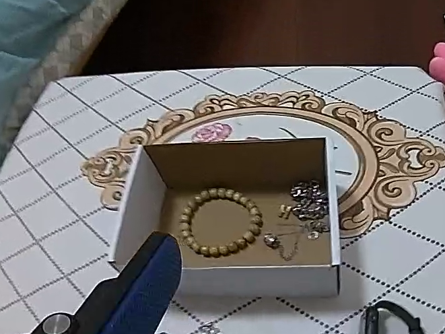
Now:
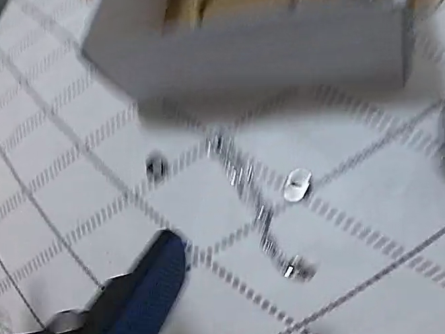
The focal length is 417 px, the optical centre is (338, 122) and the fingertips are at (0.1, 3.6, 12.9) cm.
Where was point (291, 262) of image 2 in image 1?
out of view
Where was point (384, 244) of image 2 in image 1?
out of view
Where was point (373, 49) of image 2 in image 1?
[315, 282]
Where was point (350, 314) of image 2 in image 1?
out of view
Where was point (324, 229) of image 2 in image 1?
out of view
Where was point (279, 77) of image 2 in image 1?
[251, 293]
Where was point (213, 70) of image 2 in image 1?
[208, 287]
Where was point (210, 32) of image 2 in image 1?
[203, 269]
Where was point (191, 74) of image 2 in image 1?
[192, 287]
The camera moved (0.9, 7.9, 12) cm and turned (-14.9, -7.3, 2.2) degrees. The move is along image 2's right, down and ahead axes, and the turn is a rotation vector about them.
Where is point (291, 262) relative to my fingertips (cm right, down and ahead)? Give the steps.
Same point in image 1: out of view, so can't triangulate
Depth ≈ 20.1 cm
Right of the camera ≈ -2.4 cm
Down from the camera ≈ 7.1 cm
Offset = (right, down, depth) − fingertips = (-2.4, 7.1, 20.1) − (0.1, 3.6, 12.9) = (-2.5, 3.5, 7.2) cm
Would the fingertips close on that exact spot? no
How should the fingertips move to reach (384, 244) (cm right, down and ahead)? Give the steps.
Same point in image 1: out of view, so can't triangulate
Depth ≈ 19.9 cm
Right of the camera ≈ 2.2 cm
Down from the camera ≈ 6.0 cm
Offset = (right, down, depth) − fingertips = (2.2, 6.0, 19.9) − (0.1, 3.6, 12.9) = (2.1, 2.4, 7.0) cm
Would the fingertips close on that exact spot? no
